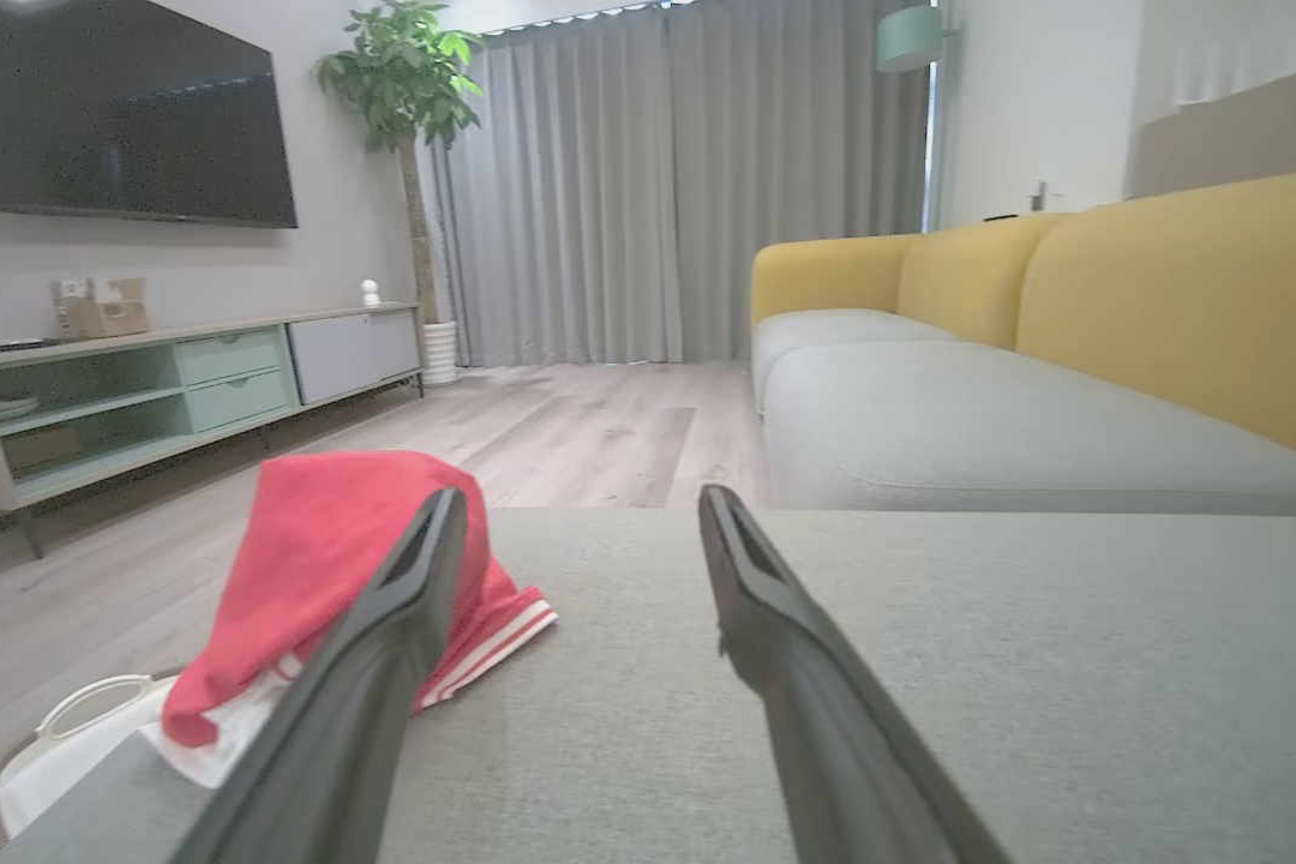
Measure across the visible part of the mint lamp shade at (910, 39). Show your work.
True span ≈ 28.7 cm
Edges: (876, 39), (942, 39)
Apparent span = 942 − 876 = 66 px
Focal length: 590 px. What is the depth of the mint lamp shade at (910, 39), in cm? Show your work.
Depth = focal length × true span ÷ apparent span = 590 × 28.7 ÷ 66 = 256.6 cm
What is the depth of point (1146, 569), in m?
0.350
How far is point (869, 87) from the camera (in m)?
3.182
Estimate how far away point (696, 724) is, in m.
0.271
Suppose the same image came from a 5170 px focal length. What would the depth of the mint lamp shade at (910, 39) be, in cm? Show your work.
Depth = focal length × true span ÷ apparent span = 5170 × 28.7 ÷ 66 = 2248.2 cm
